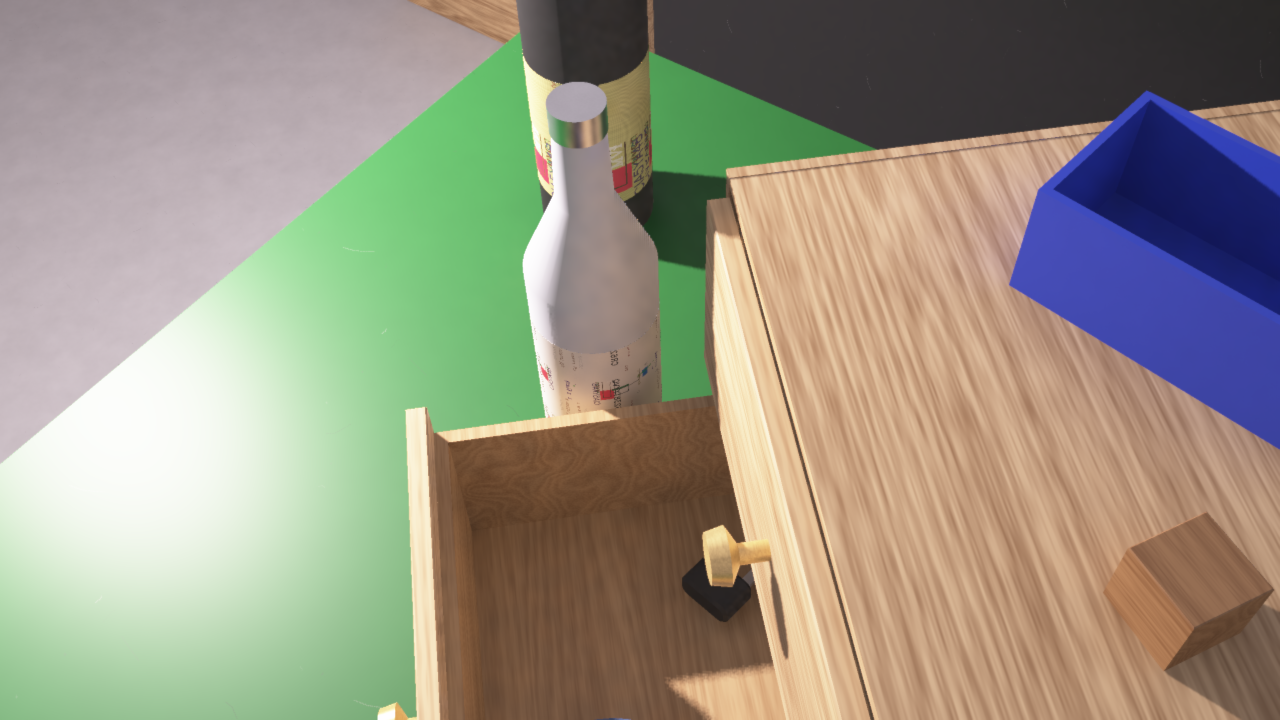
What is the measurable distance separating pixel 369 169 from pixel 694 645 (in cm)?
49.8

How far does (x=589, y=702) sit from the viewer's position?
0.725 m

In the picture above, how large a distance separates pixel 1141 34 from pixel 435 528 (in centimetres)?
71.3

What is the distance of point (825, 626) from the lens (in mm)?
467

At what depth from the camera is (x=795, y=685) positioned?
534mm

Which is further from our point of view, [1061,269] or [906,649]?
[1061,269]

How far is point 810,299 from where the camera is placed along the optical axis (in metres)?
0.555

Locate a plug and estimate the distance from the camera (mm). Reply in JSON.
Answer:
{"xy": [717, 596], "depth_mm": 744}

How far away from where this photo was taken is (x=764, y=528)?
0.563 metres

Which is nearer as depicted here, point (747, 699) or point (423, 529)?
point (423, 529)

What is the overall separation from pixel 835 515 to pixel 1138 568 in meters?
0.111

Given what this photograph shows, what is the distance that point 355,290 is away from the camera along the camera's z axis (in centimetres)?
94.0

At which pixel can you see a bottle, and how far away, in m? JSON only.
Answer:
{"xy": [591, 273], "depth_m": 0.665}

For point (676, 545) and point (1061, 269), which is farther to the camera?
point (676, 545)

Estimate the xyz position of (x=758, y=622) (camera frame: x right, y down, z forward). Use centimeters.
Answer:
(7.2, 15.9, 75.2)

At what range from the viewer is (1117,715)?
434mm

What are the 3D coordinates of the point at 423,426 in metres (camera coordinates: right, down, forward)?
(-0.121, 0.037, 0.696)

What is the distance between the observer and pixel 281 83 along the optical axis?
2.485 m
